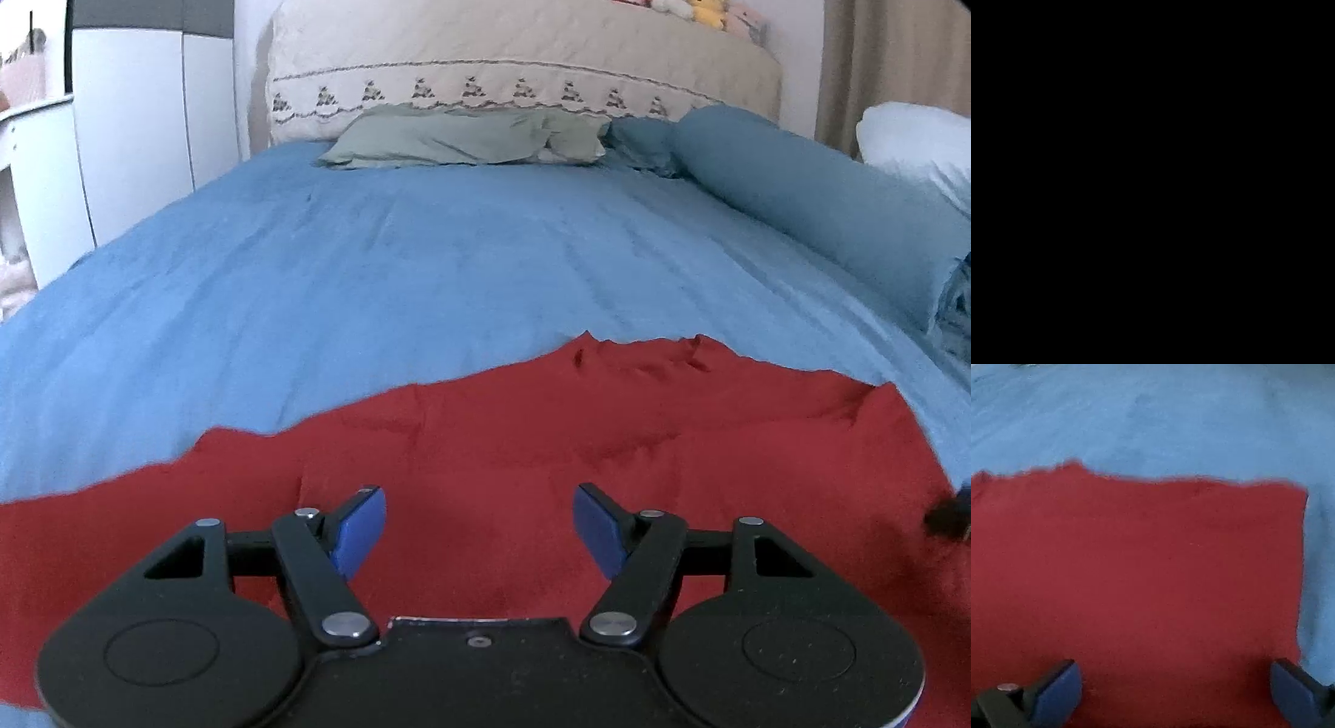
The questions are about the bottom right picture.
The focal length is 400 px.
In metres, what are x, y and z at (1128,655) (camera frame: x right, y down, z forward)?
(-0.010, 0.043, 0.156)

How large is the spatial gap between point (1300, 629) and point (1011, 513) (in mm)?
215

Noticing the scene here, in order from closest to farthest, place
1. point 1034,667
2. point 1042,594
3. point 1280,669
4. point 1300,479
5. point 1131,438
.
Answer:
point 1280,669
point 1034,667
point 1042,594
point 1300,479
point 1131,438

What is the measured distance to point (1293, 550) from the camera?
19.5 cm

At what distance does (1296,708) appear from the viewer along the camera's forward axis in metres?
0.104

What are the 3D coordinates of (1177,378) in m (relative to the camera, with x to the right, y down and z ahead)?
(0.039, -0.285, 0.638)

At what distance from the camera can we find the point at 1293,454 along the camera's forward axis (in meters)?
0.334

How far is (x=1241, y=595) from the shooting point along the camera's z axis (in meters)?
0.170

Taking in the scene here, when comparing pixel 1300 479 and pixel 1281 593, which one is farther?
pixel 1300 479

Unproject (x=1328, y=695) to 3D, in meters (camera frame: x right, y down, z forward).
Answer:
(0.046, 0.038, 0.092)

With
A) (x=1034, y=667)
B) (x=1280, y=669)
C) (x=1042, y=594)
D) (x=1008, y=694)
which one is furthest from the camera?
(x=1042, y=594)

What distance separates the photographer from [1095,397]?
60.5cm

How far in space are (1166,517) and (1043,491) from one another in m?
0.130

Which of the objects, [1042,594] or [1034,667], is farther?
[1042,594]

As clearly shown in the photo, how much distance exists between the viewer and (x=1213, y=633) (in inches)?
6.12

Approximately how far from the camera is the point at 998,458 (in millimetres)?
438

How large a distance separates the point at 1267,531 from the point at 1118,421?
32.6cm

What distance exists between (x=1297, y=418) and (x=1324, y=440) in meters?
0.070

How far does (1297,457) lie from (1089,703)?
0.907 ft

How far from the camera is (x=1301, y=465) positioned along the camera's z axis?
31.5 centimetres

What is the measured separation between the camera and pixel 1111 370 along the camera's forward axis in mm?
779

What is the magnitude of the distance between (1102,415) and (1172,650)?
42.2 cm

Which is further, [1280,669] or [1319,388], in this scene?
[1319,388]
